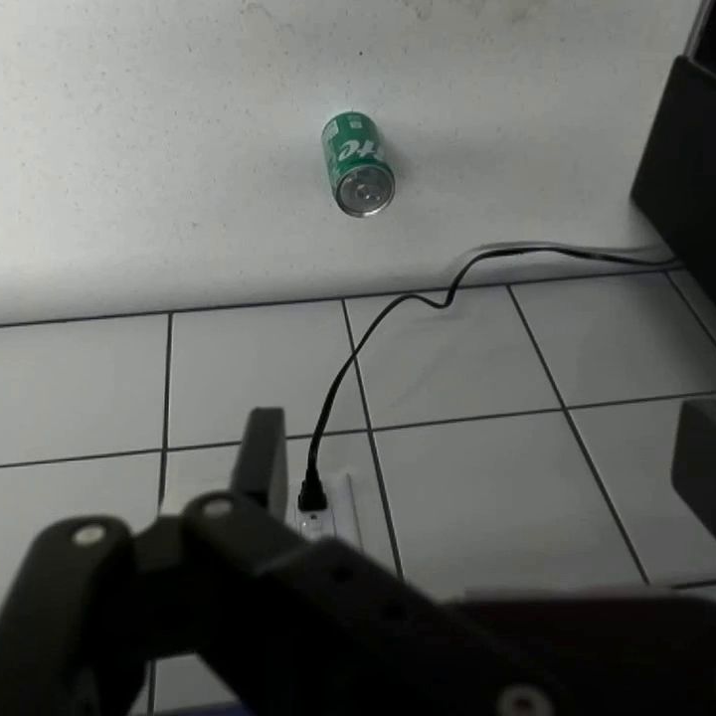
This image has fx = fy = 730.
Quick check: the can wider than 4 centimetres?
Answer:
yes
What depth does the camera see the can at?
Answer:
around 64 centimetres
